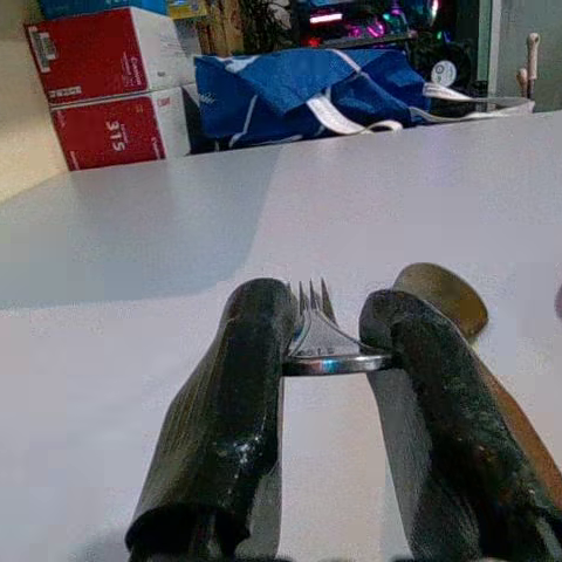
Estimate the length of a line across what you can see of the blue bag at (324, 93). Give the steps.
Actual size: about 36.3 cm
Opposite edges: (200, 103), (423, 86)
Size in pixels = sqrt((423 - 200)^2 + (103 - 86)^2) = 224 px
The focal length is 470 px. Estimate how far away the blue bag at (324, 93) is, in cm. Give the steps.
Distance from the camera = focal length * actual size / size in pixels = 470 * 36.3 / 224 = 76.2 cm
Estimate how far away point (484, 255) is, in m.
0.26
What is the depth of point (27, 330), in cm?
26.4
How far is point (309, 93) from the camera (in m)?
0.70
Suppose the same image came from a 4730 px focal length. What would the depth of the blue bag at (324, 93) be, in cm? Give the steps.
Distance from the camera = focal length * actual size / size in pixels = 4730 * 36.3 / 224 = 766.5 cm
